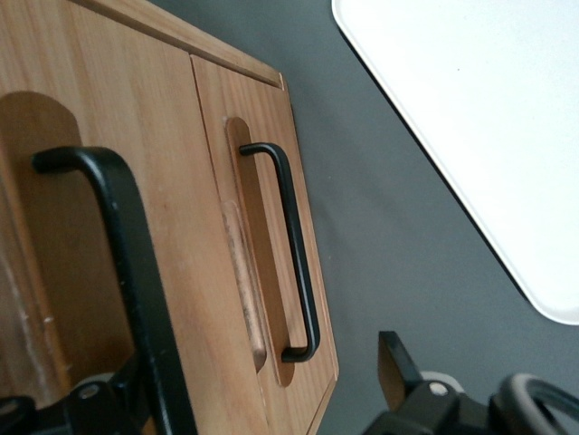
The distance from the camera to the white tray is 0.301 meters.
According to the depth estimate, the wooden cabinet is 0.167 meters from the camera.
